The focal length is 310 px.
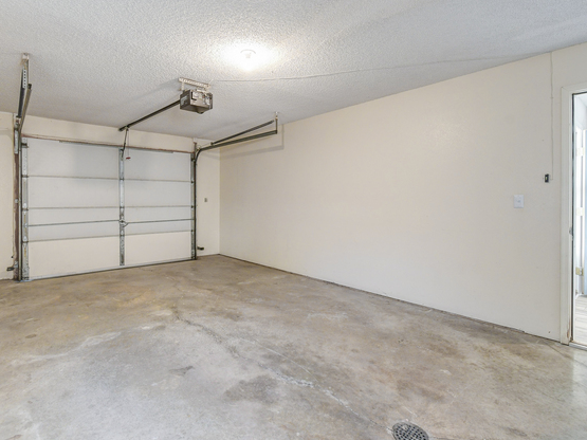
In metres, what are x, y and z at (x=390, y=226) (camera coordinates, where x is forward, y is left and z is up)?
(4.20, -1.28, -0.09)

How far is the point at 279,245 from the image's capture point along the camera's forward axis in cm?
598

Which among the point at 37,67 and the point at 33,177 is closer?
the point at 37,67

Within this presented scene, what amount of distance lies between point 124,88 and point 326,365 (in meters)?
3.86

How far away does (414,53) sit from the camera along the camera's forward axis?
9.86 feet

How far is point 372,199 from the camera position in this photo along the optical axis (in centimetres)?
439

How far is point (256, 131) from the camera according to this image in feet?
20.2

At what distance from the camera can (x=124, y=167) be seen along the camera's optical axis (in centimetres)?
601

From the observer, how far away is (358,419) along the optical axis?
73.5 inches

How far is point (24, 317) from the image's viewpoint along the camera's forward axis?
3.34 m

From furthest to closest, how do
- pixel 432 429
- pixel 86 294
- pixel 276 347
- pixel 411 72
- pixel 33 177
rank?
pixel 33 177 > pixel 86 294 > pixel 411 72 > pixel 276 347 > pixel 432 429

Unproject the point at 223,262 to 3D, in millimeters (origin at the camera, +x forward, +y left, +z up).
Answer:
(6617, 1489, -909)

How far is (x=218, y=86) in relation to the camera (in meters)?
3.77

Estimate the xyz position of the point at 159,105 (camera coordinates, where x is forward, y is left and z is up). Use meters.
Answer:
(4.52, 1.97, 1.67)

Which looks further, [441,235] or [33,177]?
[33,177]

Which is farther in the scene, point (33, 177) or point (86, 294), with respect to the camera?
point (33, 177)

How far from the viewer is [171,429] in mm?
1732

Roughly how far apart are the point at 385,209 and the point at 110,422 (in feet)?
11.9

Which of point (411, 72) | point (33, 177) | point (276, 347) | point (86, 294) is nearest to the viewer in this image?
point (276, 347)

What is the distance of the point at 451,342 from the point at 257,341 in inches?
69.6

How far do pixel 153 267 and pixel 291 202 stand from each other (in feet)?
10.0

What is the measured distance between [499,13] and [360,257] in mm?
3067

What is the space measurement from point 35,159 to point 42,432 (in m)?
4.99
